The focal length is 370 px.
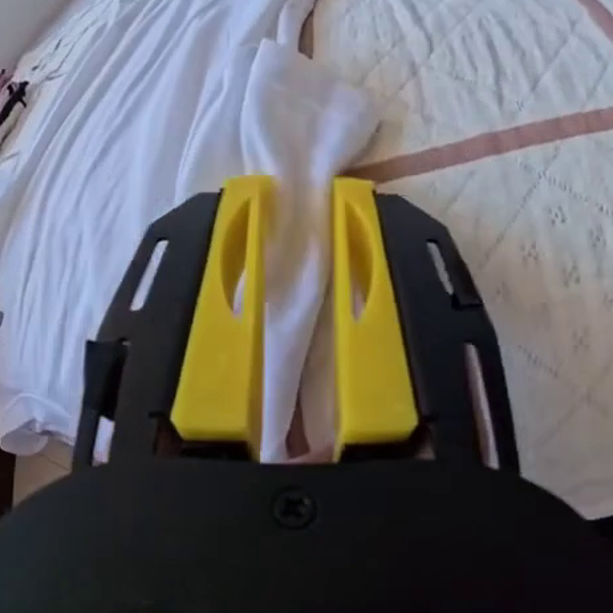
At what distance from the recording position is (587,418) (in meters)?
0.115

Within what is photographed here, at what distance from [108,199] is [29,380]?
0.536ft

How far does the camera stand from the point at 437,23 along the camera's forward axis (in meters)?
0.170

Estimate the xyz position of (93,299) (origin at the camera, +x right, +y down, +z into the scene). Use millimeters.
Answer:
(-141, 0, 225)

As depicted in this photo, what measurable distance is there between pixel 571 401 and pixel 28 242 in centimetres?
40.7

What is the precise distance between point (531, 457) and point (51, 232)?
360 mm

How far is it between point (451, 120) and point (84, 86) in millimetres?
468

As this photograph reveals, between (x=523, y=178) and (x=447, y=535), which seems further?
(x=523, y=178)

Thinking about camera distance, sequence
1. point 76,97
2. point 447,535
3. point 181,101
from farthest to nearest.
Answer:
1. point 76,97
2. point 181,101
3. point 447,535

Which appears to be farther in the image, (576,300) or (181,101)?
(181,101)

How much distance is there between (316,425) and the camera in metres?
0.158

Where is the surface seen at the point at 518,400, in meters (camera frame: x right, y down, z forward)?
(0.078, 0.038, 0.126)

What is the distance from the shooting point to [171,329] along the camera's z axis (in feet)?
0.251

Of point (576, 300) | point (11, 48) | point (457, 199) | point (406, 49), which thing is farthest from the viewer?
point (11, 48)

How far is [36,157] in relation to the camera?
0.345 meters

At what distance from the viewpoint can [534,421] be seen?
0.407ft

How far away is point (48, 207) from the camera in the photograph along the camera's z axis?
0.292m

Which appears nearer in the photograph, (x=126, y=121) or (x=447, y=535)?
(x=447, y=535)

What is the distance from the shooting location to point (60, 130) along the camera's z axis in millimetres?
350

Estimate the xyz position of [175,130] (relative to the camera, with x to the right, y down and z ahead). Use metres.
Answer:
(-0.095, -0.123, 0.235)

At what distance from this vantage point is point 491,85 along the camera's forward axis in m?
0.145

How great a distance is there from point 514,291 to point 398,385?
0.085 metres
